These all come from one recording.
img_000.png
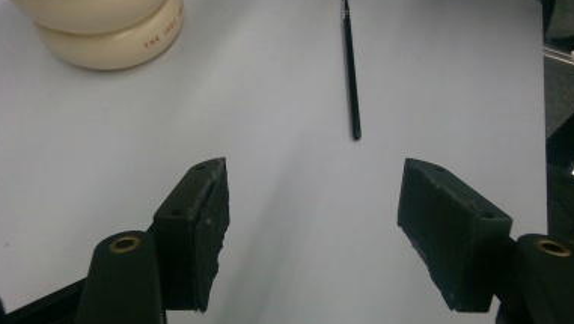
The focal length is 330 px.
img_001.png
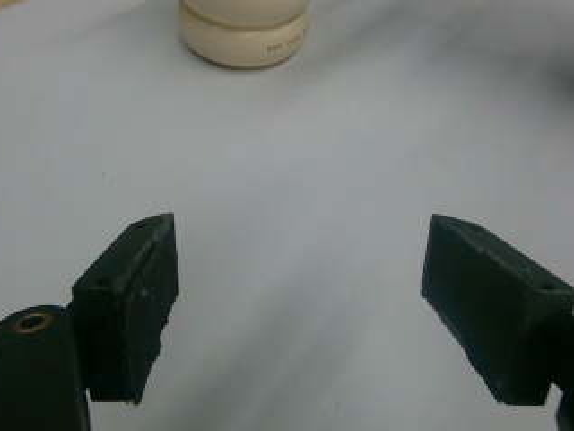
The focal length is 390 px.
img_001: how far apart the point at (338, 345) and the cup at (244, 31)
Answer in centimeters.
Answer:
Approx. 21.4 centimetres.
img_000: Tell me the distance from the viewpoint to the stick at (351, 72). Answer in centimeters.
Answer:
Approx. 25.0 centimetres.
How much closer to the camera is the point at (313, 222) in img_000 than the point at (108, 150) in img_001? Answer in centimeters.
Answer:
3.7 centimetres.
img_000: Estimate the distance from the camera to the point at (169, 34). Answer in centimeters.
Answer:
Approx. 23.4 centimetres.
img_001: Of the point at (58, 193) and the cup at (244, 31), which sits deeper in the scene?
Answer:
The cup at (244, 31).
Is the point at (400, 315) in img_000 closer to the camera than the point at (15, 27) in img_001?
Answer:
Yes.
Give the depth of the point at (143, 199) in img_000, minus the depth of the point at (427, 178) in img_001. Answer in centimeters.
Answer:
-5.8 centimetres.
